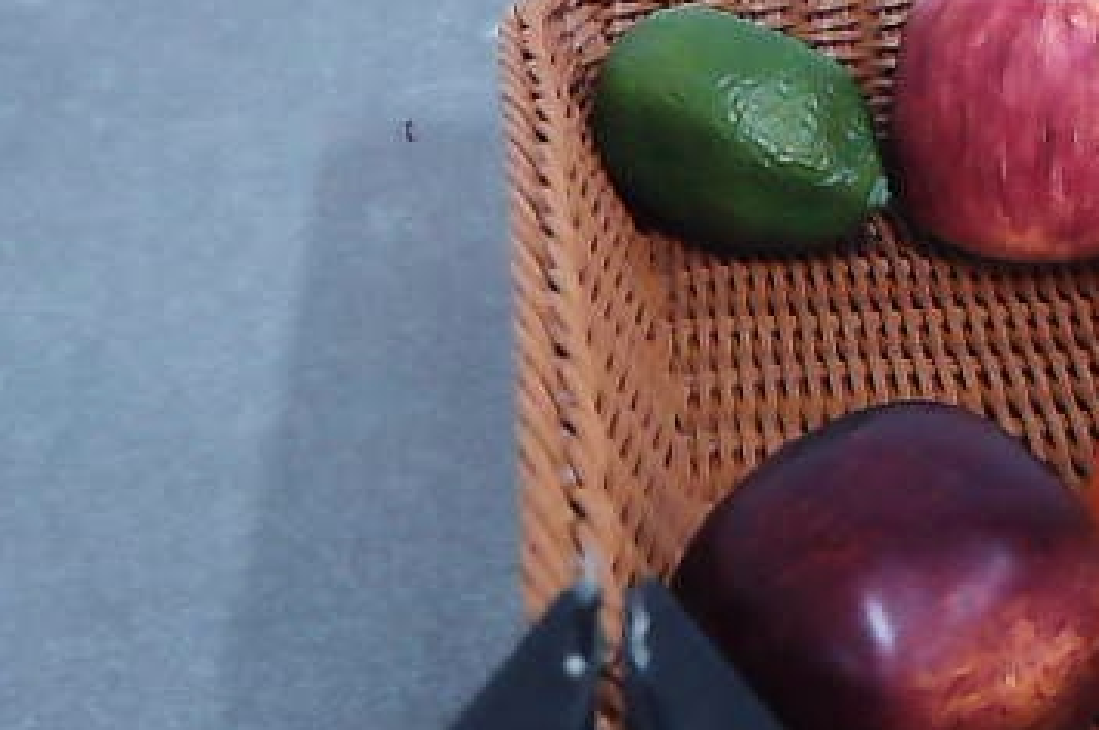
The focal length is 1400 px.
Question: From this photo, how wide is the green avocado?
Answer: 5.9 centimeters

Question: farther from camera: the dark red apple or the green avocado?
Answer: The green avocado

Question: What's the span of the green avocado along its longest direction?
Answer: 8.3 centimeters

